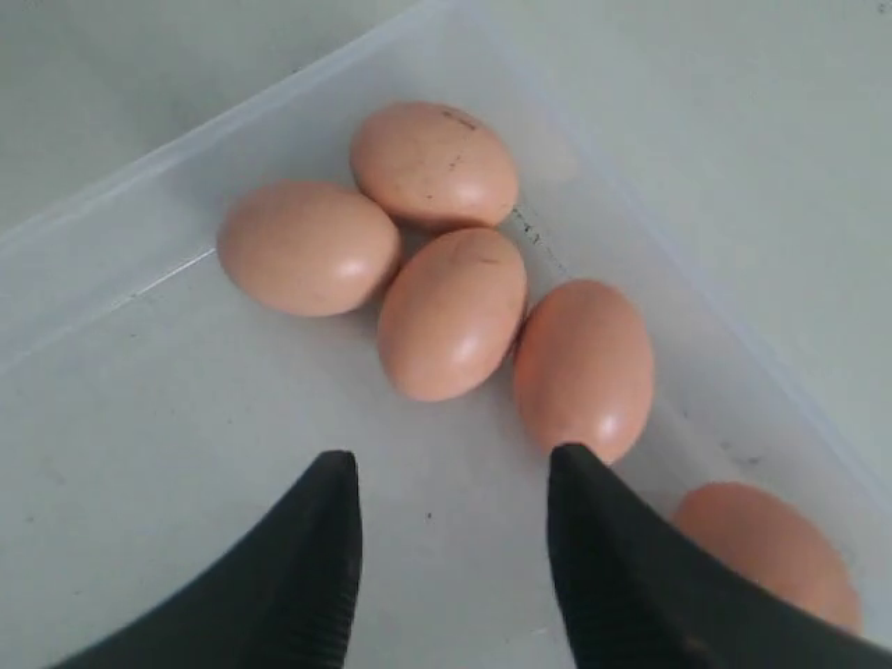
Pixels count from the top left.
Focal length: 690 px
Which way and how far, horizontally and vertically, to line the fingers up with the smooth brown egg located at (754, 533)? 0.084 m right, 0.050 m down
